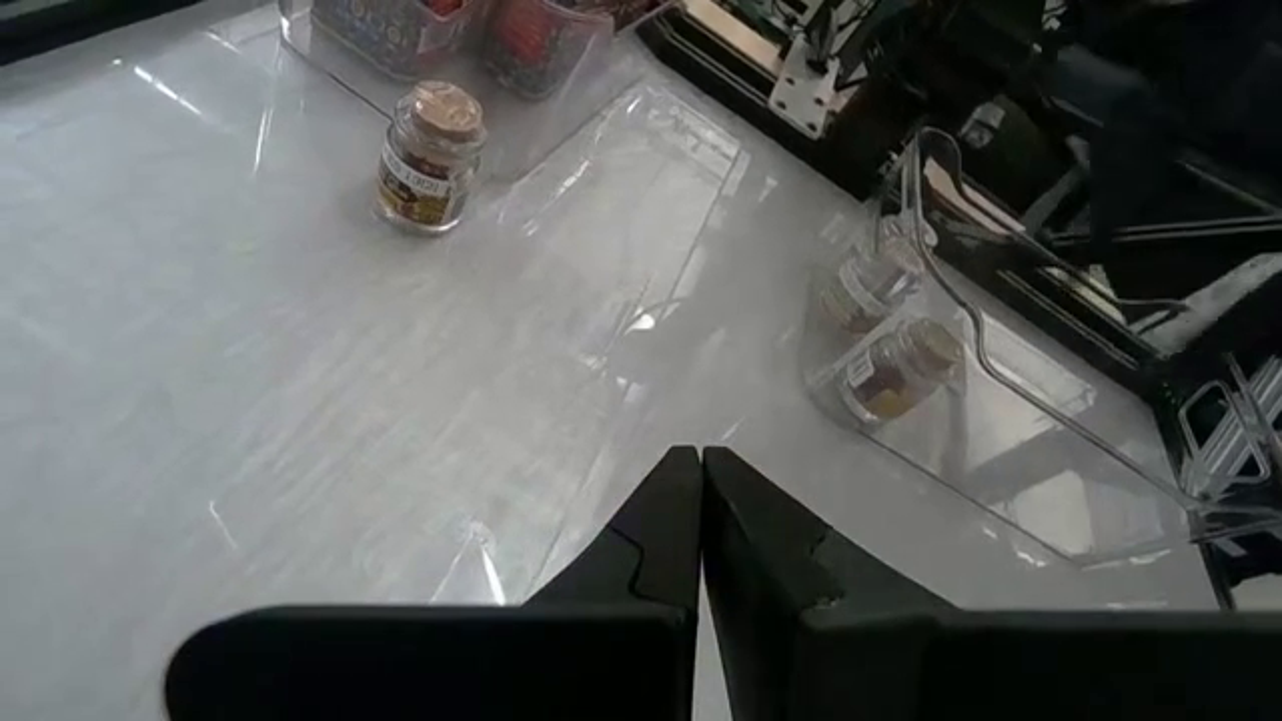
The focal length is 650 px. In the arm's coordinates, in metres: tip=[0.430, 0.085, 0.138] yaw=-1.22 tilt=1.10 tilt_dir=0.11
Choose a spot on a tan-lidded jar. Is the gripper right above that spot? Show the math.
Tan-lidded jar: at (429, 163)
Where the gripper would land: (486, 684)
Offset right in the picture: about -0.068 m
Offset up in the picture: about 0.191 m
Picture right, in the arm's axes = (cos(yaw), sin(yaw)) = (cos(-1.22), sin(-1.22)) = (0.344, -0.939)
Picture up, in the arm's axes = (-sin(yaw), cos(yaw)) = (0.939, 0.344)
Move = offset right * picture right + offset up * picture up = -0.068 * (0.344, -0.939) + 0.191 * (0.939, 0.344) = (0.156, 0.130) m
Target = tip + move = (0.430, 0.085) + (0.156, 0.130) = (0.586, 0.215) m
Distance to move = sqrt(0.156^2 + 0.130^2) = 0.203 m
Lined up (within 0.02 m)? 0.203 >= 0.02, so no
